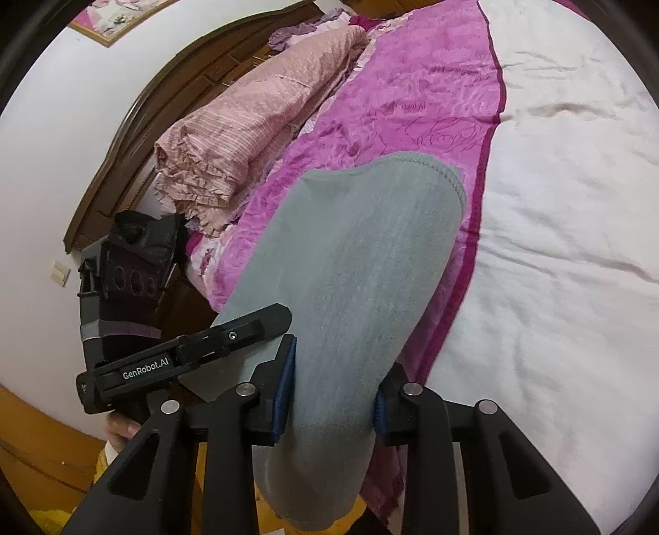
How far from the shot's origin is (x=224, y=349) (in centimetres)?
13.2

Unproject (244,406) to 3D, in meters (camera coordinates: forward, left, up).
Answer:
(0.069, 0.027, -0.041)

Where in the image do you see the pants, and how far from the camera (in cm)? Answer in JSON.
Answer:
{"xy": [350, 268], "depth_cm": 10.6}

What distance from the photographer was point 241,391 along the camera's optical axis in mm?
76

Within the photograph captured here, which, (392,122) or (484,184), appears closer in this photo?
(484,184)

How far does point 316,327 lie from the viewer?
0.10 m

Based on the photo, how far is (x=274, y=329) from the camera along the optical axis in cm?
14.5

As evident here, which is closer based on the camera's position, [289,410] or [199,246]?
[289,410]

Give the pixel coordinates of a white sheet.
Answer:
[556,247]

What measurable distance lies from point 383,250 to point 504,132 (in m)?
0.19

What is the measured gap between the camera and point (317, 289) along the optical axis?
0.370 feet

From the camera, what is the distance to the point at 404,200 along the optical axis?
0.349 ft

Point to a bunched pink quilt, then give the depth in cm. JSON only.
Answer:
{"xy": [247, 136], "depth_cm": 43.3}

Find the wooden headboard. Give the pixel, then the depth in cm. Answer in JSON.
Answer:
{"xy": [136, 124], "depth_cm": 68.5}

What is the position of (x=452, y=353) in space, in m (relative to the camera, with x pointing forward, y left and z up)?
(0.122, -0.067, -0.042)

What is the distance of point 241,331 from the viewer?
14.5 centimetres

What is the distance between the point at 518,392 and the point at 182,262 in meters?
0.78

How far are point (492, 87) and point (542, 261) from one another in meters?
0.25

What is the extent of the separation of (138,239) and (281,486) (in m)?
0.87

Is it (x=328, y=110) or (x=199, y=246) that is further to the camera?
(x=199, y=246)

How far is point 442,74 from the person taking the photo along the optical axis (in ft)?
0.88
